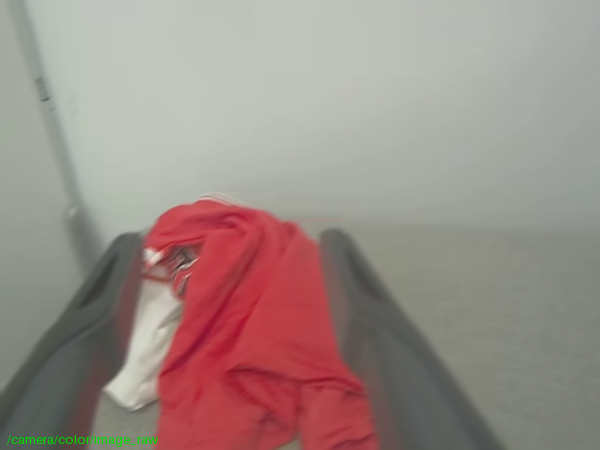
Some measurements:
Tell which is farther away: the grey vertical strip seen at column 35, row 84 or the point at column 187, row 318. The grey vertical strip seen at column 35, row 84
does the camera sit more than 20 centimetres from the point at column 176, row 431 Yes
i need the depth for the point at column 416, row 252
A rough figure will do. Approx. 42 centimetres
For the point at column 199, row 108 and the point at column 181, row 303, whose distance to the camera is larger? The point at column 199, row 108
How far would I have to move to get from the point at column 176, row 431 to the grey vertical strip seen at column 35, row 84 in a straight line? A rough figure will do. Approx. 60 centimetres
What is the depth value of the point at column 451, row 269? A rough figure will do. Approx. 40 centimetres
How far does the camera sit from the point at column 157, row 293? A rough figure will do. Approx. 34 centimetres
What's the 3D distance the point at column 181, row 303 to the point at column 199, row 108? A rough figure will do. Approx. 39 centimetres
